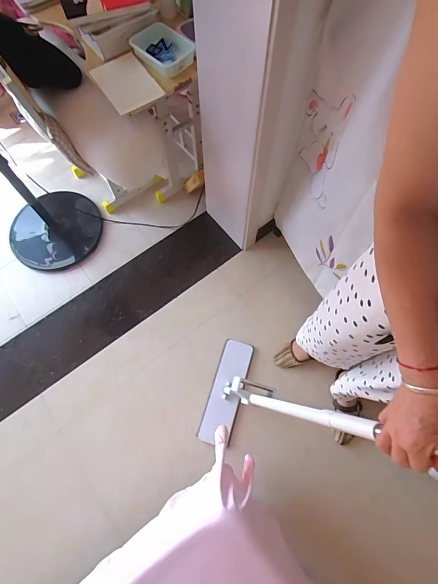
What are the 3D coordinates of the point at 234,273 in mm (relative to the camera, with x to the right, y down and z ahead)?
(62, -74, 1336)

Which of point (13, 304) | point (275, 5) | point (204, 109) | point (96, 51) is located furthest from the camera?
point (13, 304)

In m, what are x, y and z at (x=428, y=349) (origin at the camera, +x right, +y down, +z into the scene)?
(0.240, 0.066, 0.383)

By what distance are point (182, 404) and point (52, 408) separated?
445 millimetres

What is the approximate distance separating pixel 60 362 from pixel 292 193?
1.051 metres

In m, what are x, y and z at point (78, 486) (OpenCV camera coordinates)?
(-0.441, 0.610, 1.049)

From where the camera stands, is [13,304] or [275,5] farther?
[13,304]

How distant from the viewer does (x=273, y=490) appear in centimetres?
108.0

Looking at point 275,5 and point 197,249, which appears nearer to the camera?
point 275,5

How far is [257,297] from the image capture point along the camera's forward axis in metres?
1.285

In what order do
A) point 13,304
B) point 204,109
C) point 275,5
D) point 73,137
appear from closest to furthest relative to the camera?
point 275,5, point 73,137, point 204,109, point 13,304

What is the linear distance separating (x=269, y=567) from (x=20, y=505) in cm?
82.1

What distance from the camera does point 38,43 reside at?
3.075 feet

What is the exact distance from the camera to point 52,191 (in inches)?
58.46

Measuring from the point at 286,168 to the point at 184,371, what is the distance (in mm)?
787

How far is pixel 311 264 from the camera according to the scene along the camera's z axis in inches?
43.87

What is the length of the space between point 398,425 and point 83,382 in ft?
3.411

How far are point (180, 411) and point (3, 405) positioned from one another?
62.0cm

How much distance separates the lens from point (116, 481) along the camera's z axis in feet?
3.503

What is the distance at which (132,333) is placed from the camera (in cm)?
124.4

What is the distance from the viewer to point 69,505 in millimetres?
1027

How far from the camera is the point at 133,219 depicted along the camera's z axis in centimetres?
146.5

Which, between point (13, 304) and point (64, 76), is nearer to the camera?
point (64, 76)
